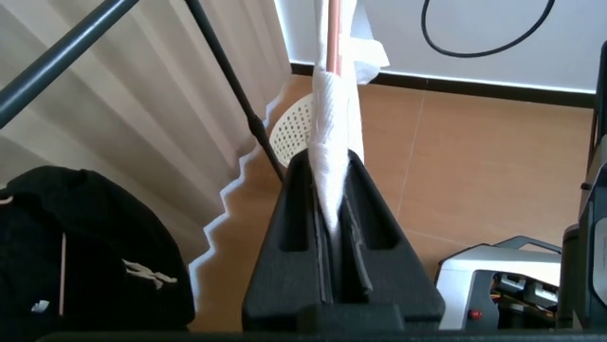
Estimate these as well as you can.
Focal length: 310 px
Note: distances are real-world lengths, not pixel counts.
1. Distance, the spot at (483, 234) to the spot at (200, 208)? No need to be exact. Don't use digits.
Four feet.
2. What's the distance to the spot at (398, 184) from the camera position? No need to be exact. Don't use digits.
Five feet.
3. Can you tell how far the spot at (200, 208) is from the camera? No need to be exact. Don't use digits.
Five feet.
